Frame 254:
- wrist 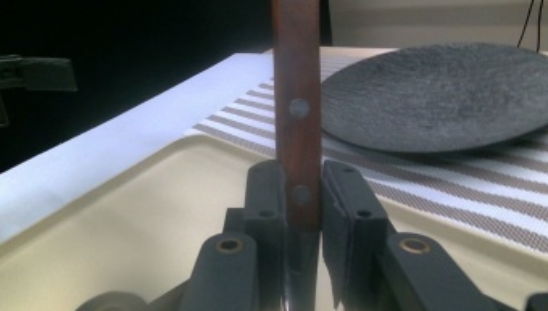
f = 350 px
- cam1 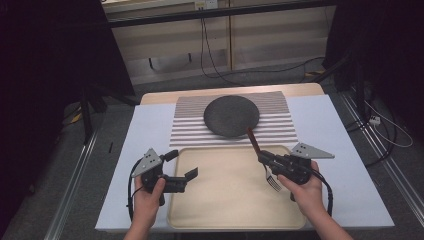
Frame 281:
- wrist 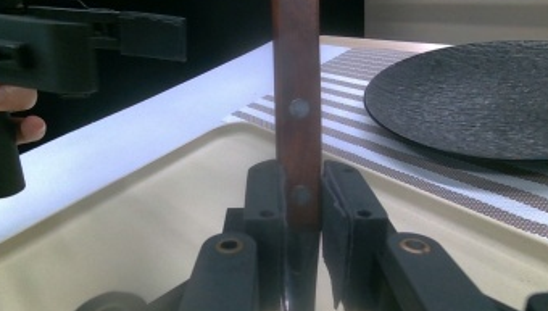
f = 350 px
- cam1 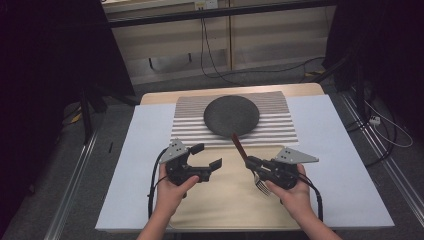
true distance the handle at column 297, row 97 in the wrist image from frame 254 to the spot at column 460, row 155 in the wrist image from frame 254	0.209 m
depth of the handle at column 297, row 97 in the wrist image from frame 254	0.092 m
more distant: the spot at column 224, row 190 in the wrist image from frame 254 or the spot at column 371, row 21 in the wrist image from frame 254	the spot at column 371, row 21 in the wrist image from frame 254
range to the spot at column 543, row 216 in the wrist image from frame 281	0.196 m
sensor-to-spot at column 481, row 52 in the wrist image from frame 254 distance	0.346 m
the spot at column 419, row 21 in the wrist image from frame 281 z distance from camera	1.407 m
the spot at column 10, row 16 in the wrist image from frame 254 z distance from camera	0.584 m
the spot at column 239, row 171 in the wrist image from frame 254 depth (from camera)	0.304 m
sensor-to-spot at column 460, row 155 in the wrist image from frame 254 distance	0.256 m
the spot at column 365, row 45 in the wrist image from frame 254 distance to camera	1.551 m
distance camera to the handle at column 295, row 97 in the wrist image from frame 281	0.093 m
